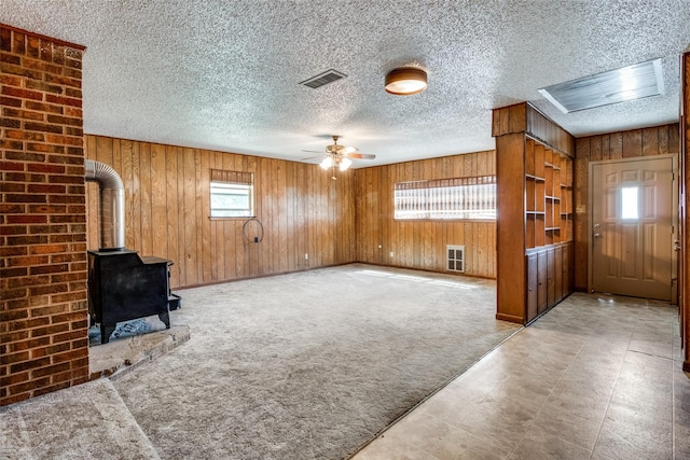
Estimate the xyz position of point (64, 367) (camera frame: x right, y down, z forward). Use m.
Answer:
(-1.86, 0.91, 2.33)

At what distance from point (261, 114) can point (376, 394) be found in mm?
3276

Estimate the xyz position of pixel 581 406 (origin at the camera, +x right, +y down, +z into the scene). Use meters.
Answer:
(1.48, 1.11, 2.21)

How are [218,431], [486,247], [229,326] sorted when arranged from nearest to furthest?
[218,431] → [229,326] → [486,247]

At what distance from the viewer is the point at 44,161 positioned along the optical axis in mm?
2287

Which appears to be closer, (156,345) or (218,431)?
(218,431)

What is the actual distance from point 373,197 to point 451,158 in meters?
2.15

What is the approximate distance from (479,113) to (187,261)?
5.06 meters

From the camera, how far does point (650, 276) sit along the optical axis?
4.91 metres

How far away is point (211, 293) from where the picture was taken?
5566 millimetres

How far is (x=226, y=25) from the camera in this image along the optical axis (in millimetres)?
2221

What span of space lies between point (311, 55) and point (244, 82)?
83 centimetres

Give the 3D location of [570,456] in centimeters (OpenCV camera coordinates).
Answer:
(113, 113, 176)

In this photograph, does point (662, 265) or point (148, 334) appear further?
point (662, 265)

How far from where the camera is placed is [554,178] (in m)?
4.95

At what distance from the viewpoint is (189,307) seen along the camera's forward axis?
185 inches

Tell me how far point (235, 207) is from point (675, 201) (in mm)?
6773

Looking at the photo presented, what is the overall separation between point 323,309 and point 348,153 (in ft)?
7.57

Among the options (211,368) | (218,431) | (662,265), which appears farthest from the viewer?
(662,265)

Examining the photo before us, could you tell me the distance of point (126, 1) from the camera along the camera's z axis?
1978mm

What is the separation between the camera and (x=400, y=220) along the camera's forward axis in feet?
26.8

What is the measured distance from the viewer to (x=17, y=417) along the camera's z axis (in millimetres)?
1970

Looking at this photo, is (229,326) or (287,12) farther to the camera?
(229,326)
